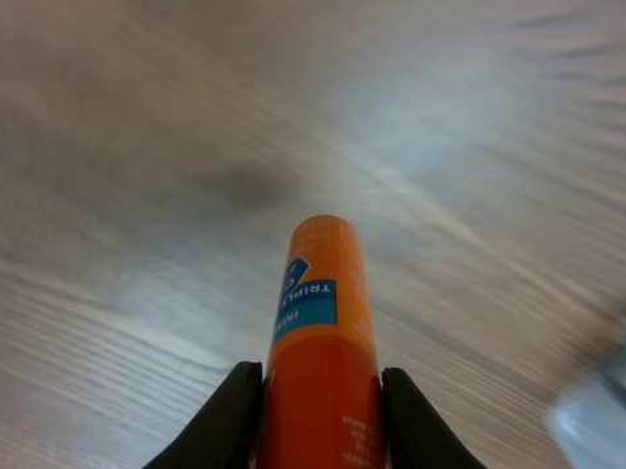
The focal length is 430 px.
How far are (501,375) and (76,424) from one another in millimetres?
295

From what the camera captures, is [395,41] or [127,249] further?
[127,249]

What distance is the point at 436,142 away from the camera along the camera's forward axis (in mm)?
240

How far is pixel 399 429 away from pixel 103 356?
0.26 m

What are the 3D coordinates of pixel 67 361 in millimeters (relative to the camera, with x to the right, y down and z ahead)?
(-160, 83, 276)

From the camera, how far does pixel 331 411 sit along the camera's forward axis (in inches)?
3.12

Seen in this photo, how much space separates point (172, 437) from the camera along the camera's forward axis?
0.30m

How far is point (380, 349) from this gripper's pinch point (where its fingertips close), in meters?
0.20

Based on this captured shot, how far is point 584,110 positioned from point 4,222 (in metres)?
0.34

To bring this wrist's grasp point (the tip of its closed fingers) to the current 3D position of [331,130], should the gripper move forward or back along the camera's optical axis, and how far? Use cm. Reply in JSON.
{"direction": "forward", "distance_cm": 14.1}

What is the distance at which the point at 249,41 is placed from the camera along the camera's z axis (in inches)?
8.73

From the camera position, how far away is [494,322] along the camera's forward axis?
27.7cm

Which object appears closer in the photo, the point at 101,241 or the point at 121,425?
the point at 101,241

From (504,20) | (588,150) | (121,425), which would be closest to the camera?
(504,20)

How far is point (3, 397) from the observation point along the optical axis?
0.28 m

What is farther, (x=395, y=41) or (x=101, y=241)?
(x=101, y=241)

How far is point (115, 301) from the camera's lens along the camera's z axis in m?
0.26

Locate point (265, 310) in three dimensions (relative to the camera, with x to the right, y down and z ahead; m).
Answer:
(-0.030, 0.048, 0.269)

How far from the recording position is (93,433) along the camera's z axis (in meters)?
0.29

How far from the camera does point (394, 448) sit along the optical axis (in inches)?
2.85

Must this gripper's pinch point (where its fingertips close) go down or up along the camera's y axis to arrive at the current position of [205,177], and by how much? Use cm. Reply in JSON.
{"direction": "up", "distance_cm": 6.6}

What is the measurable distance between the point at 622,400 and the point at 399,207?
0.633 ft

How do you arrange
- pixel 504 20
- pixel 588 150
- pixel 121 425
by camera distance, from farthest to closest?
pixel 121 425, pixel 588 150, pixel 504 20

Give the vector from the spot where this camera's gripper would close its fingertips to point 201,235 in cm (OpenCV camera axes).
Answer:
(-6.7, -3.4, 15.8)

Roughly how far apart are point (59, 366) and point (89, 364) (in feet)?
0.07

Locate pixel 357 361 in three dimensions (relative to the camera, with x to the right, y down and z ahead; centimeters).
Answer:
(1.0, 2.8, 9.4)

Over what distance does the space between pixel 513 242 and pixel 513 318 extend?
0.175 ft
